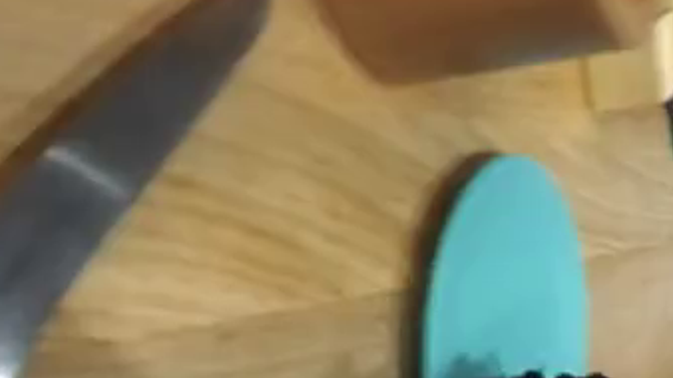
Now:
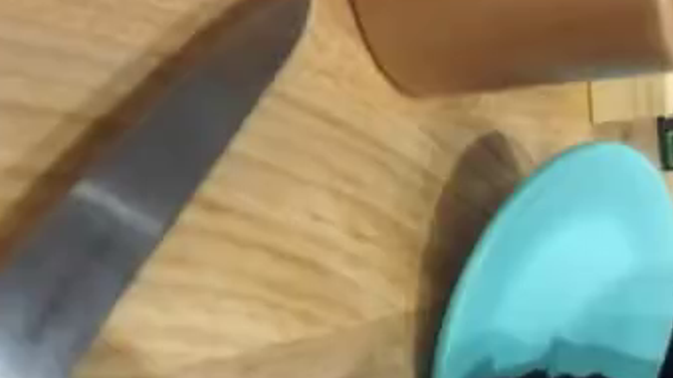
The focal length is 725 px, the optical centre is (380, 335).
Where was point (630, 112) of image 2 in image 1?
[628, 100]
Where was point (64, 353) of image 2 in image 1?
[33, 305]
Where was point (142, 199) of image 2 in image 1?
[110, 167]
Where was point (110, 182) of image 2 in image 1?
[80, 149]
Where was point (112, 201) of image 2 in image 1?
[76, 171]
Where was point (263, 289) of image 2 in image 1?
[238, 263]
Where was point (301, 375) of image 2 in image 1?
[280, 346]
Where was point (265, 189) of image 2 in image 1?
[237, 169]
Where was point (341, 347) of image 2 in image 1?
[322, 321]
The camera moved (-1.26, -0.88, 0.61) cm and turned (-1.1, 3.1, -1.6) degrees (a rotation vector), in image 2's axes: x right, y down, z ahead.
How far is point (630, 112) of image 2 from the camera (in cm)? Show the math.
Same point in image 1: (628, 100)
Lens distortion: small
With the camera's turn undone = (628, 100) rotated by (1.1, -3.1, 1.6) degrees = (593, 95)
Disparity in x = 593 - 630 = -37 px
Pixels from centre = 593 - 380 = 213 px
Depth = (focal length * move right - pixels from centre * move ahead) / disparity = (725 * (-1.26) - 213 * 0.61) / (-37) = (-913.5 - 129.93) / (-37) = -1043.43 / (-37) = 28.2 cm
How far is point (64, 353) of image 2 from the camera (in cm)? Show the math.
Same point in image 1: (33, 305)
Lens distortion: small
With the camera's turn undone = (33, 305) rotated by (1.1, -3.1, 1.6) degrees = (-16, 279)
Disparity in x = -16 - 64 = -80 px
Pixels from centre = -16 - 380 = -396 px
Depth = (focal length * move right - pixels from centre * move ahead) / disparity = (725 * (-1.26) - (-396) * 0.61) / (-80) = (-913.5 - (-241.56)) / (-80) = -671.94 / (-80) = 8.4 cm
